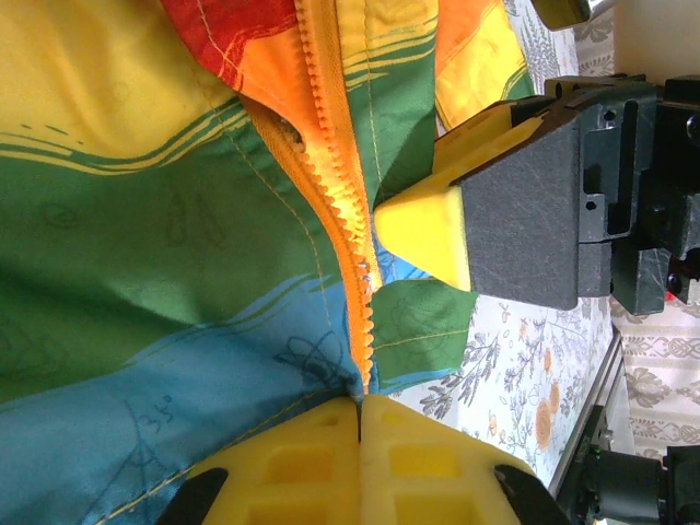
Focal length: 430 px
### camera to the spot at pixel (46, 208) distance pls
About 0.081 metres from the camera.

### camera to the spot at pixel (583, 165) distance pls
About 0.118 metres from the camera.

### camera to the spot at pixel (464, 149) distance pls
About 0.148 metres from the camera.

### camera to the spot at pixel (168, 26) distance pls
About 0.096 metres from the camera.

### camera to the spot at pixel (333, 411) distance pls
About 0.083 metres from the camera.

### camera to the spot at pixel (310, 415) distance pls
About 0.081 metres from the camera.

